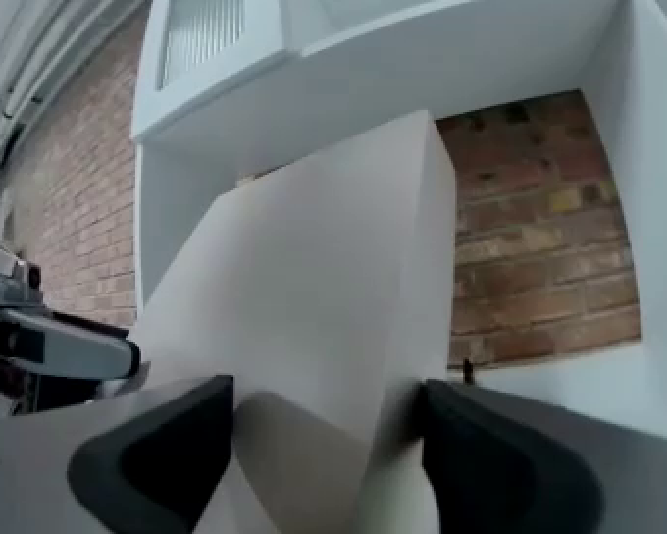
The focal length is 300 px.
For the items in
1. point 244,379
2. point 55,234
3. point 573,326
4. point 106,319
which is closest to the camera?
point 244,379

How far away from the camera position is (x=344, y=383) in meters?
0.088

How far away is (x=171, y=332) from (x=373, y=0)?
708mm

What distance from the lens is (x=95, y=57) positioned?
1.179 metres

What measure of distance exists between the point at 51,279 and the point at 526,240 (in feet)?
6.401

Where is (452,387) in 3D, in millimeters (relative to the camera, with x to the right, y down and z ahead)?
(34, 35, 81)

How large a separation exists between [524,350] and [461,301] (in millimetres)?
142

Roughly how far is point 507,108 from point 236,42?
1.591 ft

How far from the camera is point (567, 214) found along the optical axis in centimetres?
43.7

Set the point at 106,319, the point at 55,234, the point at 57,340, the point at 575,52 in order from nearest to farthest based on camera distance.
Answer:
1. the point at 57,340
2. the point at 575,52
3. the point at 106,319
4. the point at 55,234

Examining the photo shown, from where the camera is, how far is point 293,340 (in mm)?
105

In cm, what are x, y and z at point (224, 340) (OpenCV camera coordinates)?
(-4.5, 3.1, 11.9)

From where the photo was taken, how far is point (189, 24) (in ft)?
1.216

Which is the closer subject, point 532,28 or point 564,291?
point 532,28

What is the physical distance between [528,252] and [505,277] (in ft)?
0.200

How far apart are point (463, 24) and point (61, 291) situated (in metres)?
1.761

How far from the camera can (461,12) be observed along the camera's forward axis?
235mm

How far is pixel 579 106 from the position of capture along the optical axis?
1.367 feet

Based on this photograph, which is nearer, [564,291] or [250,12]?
[250,12]

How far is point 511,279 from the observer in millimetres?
476

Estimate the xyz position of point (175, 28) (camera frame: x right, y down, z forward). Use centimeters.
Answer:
(-27.7, -41.1, 38.4)

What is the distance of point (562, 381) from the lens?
377 mm

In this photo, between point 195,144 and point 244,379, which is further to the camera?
point 195,144
